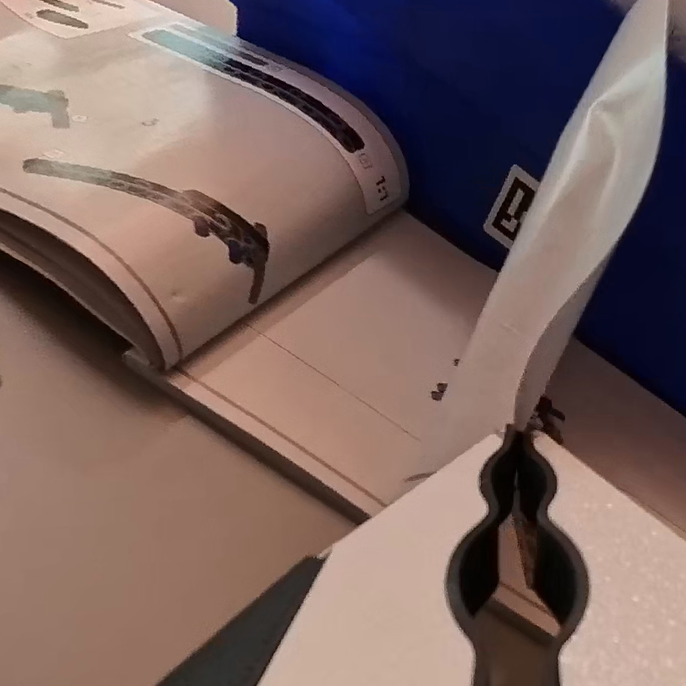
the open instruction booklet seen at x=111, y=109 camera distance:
23.5cm.
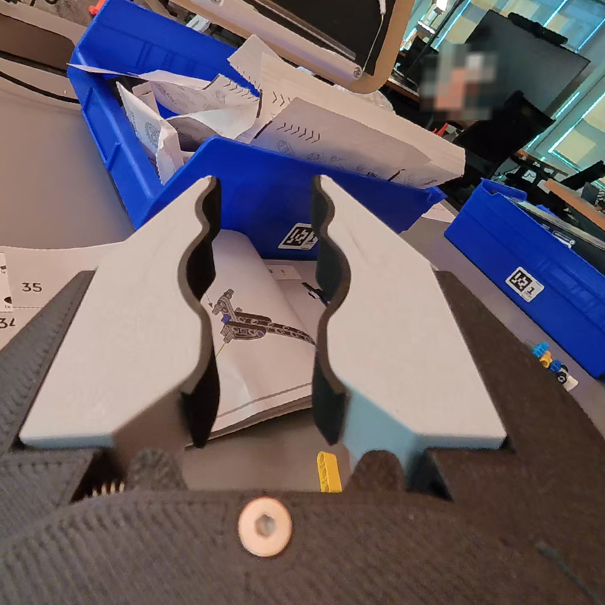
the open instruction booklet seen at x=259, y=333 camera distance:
26.1cm.
